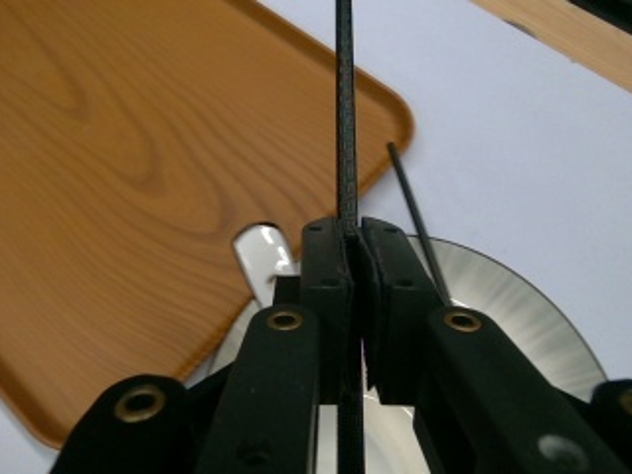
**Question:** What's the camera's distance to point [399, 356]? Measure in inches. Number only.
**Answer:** 3.1

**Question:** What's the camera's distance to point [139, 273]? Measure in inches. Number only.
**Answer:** 8.8

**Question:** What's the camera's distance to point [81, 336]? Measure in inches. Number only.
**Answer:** 8.2

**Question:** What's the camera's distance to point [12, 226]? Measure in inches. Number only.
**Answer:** 9.1

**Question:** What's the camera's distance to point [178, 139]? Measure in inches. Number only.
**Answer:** 10.3

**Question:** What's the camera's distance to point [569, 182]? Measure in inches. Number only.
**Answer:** 10.7

